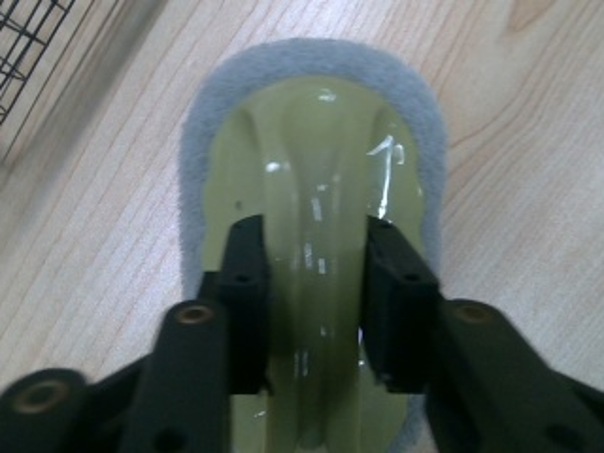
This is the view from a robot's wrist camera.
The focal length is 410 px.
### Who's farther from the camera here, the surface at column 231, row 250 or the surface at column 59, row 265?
the surface at column 59, row 265

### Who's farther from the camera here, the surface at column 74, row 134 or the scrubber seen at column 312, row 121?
the surface at column 74, row 134

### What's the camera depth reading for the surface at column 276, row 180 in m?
about 0.086 meters

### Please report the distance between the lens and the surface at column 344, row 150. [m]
about 0.087 meters

